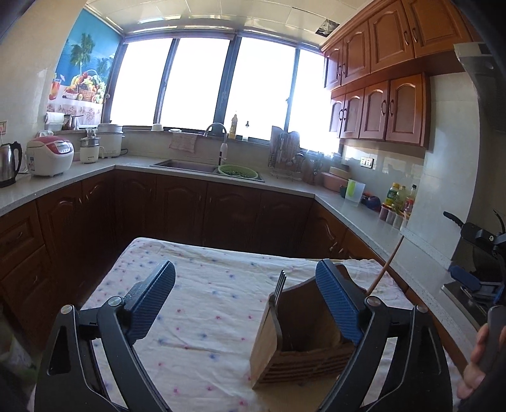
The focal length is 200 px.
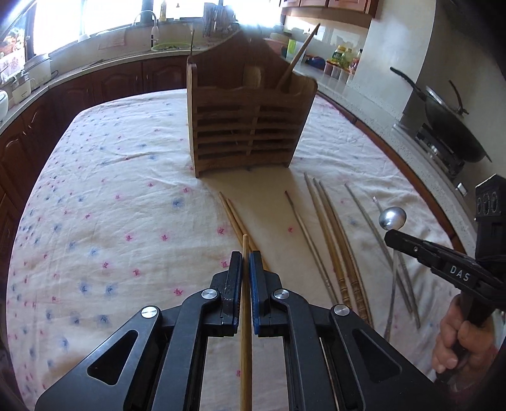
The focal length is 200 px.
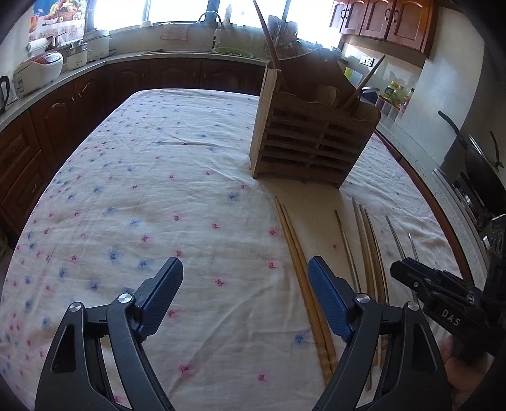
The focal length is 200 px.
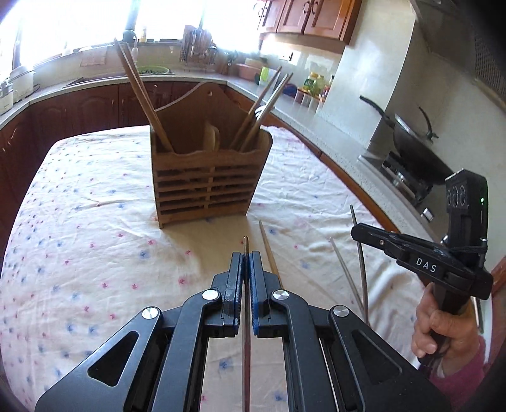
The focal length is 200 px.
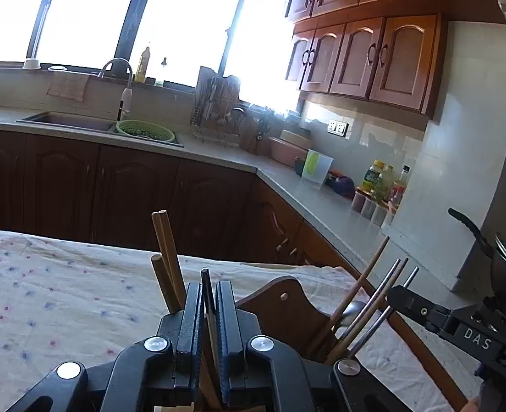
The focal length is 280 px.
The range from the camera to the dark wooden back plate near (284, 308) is 0.2 m.
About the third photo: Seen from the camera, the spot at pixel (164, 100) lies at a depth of 0.4 m.
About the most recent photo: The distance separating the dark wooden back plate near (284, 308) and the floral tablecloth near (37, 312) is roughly 0.3 m.
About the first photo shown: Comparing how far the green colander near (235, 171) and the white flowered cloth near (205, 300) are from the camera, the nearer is the white flowered cloth.
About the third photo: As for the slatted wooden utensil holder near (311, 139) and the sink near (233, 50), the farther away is the sink.
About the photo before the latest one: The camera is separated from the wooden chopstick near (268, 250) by 0.3 m.
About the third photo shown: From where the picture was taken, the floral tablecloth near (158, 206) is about 0.2 m away.
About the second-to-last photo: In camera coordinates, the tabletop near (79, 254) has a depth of 0.2 m.
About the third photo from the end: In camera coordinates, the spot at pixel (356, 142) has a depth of 0.2 m.
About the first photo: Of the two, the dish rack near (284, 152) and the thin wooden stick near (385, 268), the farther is the dish rack.
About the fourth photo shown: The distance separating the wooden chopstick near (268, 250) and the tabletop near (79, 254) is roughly 0.3 m.
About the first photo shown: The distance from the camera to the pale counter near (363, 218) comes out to 0.9 m.
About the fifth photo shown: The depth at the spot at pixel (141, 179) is 1.2 m.
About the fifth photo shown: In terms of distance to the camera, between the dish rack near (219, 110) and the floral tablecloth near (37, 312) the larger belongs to the dish rack.
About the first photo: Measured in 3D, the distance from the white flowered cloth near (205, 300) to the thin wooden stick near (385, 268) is 0.3 m.
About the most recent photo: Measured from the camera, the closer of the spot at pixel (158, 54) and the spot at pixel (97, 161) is the spot at pixel (97, 161).
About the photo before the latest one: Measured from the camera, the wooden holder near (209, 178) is 0.2 m away.
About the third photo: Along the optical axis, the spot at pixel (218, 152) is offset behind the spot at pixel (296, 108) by 0.1 m.
